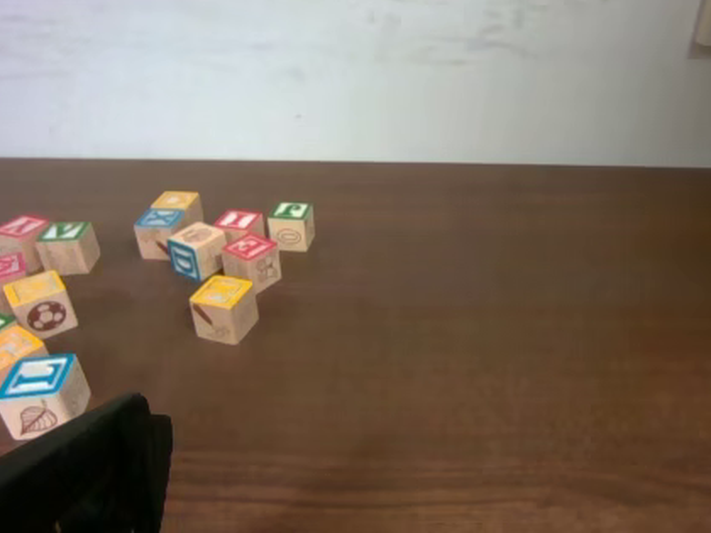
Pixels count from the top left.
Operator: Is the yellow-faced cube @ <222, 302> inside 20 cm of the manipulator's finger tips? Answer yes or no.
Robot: no
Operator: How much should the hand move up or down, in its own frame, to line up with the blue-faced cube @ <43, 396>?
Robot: It's 123 mm down in the gripper's frame.
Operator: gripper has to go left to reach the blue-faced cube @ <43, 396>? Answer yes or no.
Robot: yes
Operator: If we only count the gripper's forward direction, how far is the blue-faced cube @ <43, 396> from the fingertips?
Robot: 143 mm more.
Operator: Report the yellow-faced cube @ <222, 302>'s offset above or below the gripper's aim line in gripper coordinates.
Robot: Move the gripper 117 mm down.
